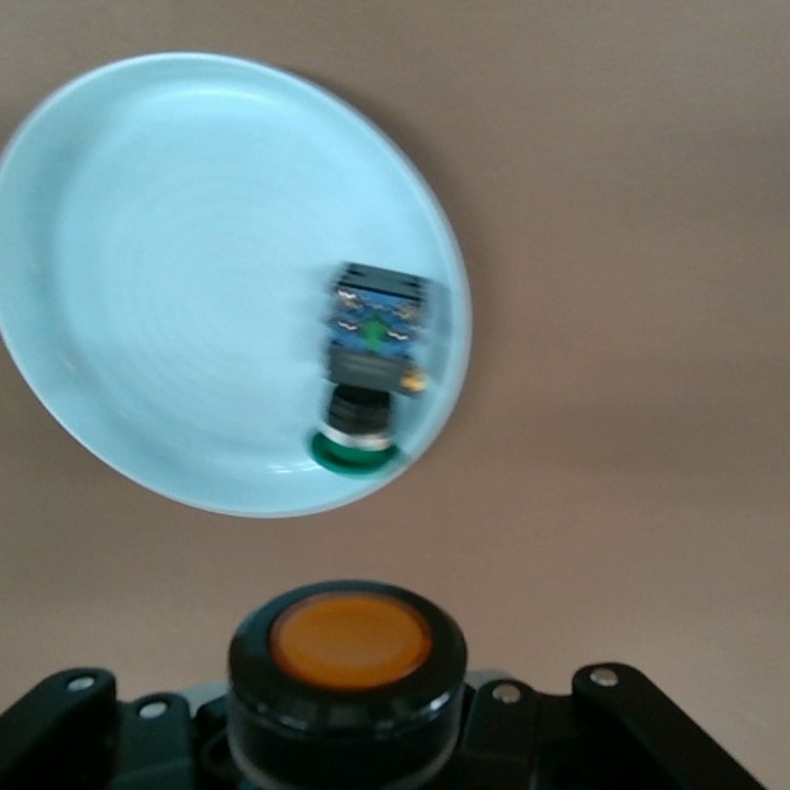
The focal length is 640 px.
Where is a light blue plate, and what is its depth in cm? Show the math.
Position in the image: (183, 201)
Edge pixels: (25, 123), (429, 445)
Size in the image = √((429 − 25)² + (445 − 123)²) = 517 px
True size ≈ 18.6 cm
Distance from the camera = focal length × true size ÷ size in the image = 640 × 18.6 ÷ 517 = 23.0 cm
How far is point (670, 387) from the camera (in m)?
0.266
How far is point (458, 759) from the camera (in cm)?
9.1
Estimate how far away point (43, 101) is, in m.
0.232
